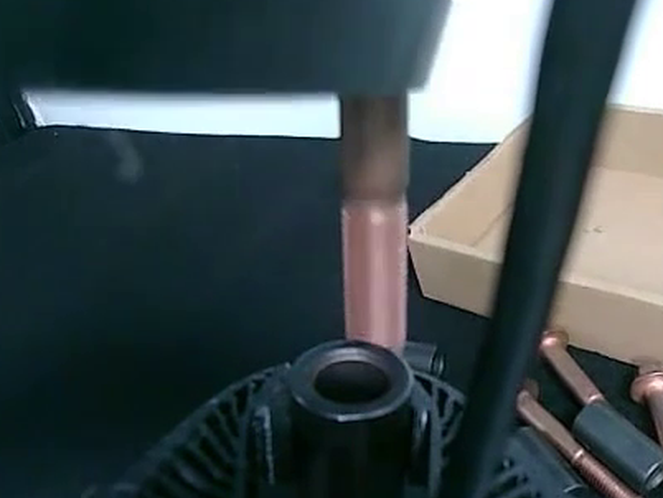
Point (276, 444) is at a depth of 114 millimetres.
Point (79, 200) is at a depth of 550 millimetres.
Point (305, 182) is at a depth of 492 millimetres.
